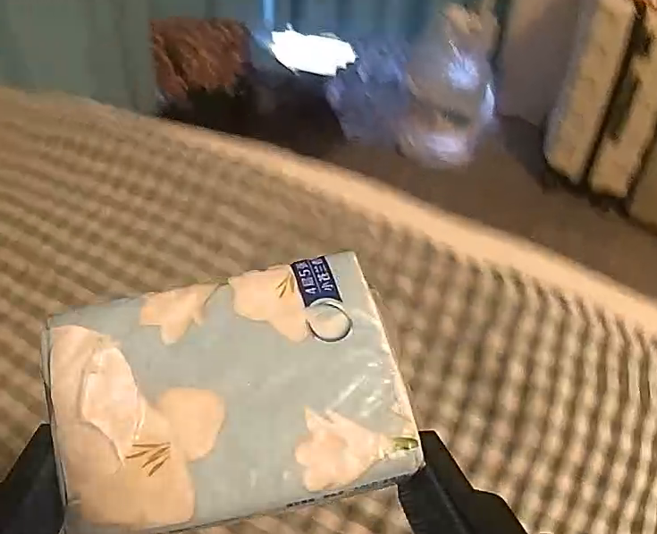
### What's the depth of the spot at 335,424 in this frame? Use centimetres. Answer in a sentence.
The spot at 335,424 lies at roughly 10.2 centimetres from the camera.

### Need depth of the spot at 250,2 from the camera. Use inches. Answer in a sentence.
Along the camera's viewing axis, the spot at 250,2 is 75.5 inches out.

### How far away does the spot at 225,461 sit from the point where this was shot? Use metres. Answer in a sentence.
The spot at 225,461 lies at roughly 0.097 metres from the camera.

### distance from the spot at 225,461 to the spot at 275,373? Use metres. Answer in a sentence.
The Euclidean distance from the spot at 225,461 to the spot at 275,373 measures 0.020 metres.

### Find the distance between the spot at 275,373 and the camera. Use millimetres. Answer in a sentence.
The depth of the spot at 275,373 is 106 millimetres.

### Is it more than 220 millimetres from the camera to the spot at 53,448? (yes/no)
no

